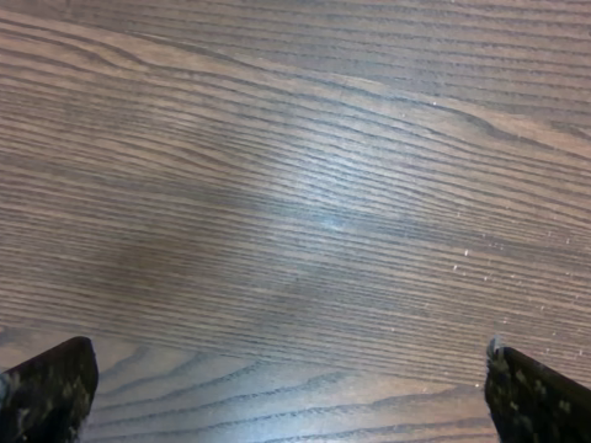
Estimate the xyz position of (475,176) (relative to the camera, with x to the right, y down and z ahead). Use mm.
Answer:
(104, -26, 230)

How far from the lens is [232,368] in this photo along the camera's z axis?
0.727ft

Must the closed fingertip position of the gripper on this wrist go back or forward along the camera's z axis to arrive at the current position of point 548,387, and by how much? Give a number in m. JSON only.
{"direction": "back", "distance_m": 0.021}

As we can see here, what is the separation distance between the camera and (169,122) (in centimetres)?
21.3

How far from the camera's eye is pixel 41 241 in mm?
210

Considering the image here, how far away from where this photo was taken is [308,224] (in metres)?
0.222

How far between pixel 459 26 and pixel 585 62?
0.080 meters

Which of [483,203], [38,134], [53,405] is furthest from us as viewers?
[483,203]

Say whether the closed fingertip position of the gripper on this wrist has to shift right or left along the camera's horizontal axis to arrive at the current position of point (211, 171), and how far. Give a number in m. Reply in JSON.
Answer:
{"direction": "left", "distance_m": 0.045}

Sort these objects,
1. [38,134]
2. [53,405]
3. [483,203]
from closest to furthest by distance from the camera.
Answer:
[53,405]
[38,134]
[483,203]

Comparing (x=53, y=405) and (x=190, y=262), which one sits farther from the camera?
(x=190, y=262)

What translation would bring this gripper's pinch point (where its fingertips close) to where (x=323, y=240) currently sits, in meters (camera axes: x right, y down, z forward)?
(0.016, -0.023, 0.128)

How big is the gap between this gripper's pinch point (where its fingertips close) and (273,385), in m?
0.142

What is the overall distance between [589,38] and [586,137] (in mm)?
58

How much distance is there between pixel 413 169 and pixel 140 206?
15.1 centimetres

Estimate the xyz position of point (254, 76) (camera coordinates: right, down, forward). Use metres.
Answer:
(-0.022, -0.078, 0.216)

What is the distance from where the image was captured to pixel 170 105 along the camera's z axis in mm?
213

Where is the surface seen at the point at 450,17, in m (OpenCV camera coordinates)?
(0.088, -0.116, 0.225)

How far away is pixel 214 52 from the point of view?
21.4cm

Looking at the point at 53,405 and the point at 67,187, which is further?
the point at 67,187

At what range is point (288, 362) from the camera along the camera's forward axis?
22.5 centimetres

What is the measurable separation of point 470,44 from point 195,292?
0.684ft

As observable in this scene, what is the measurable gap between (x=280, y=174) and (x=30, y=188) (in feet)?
0.429

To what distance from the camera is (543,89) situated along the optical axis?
0.759 feet

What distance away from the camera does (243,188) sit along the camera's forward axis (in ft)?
0.715

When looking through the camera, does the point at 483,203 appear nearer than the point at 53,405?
No

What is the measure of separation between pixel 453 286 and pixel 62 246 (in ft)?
0.714
